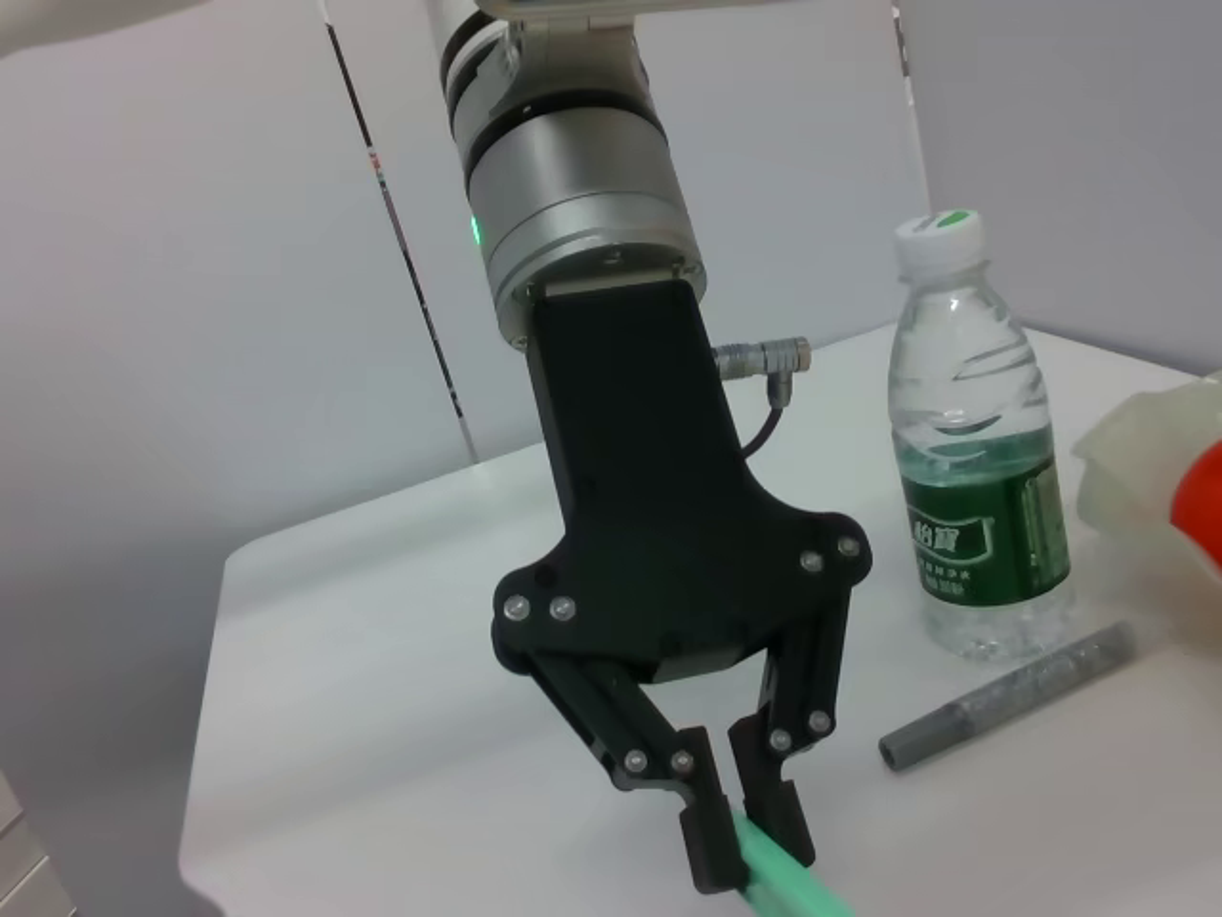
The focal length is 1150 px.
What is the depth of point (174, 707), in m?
0.882
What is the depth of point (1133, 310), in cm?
73.3
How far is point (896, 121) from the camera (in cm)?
88.5
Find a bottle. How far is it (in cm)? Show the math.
Position in the image: (965, 386)
Edges: (941, 214), (1004, 657)
Size in the image = √((1004 − 941)² + (657 − 214)²) = 447 px
Real size ≈ 17.7 cm
Distance = focal length × real size ÷ size in the image = 1150 × 17.7 ÷ 447 = 45.5 cm
